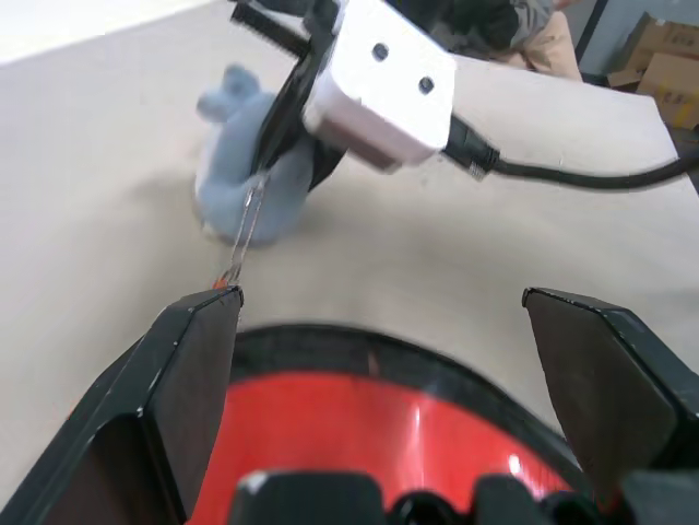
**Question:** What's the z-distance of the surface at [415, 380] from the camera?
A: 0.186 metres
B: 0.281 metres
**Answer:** A

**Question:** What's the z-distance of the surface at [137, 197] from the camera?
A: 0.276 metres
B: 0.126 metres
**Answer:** A

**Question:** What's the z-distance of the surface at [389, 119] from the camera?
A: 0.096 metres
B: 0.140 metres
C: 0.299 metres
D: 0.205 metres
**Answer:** B

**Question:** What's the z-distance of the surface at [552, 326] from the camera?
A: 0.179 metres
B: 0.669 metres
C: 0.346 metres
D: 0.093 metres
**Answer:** D

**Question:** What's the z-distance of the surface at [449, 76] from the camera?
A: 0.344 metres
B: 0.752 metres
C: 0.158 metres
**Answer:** C

